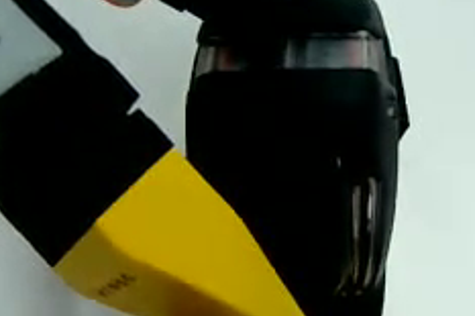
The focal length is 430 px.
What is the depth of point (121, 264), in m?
0.06
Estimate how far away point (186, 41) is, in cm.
21.7
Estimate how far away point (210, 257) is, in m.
0.07
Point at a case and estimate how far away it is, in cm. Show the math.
Position in the image: (294, 127)
Edge pixels: (187, 141), (397, 171)
Span in pixels = √((397 − 187)² + (171 − 141)²) = 212 px
Actual span ≈ 4.1 cm
Distance = focal length × actual span ÷ span in pixels = 430 × 4.1 ÷ 212 = 8.3 cm
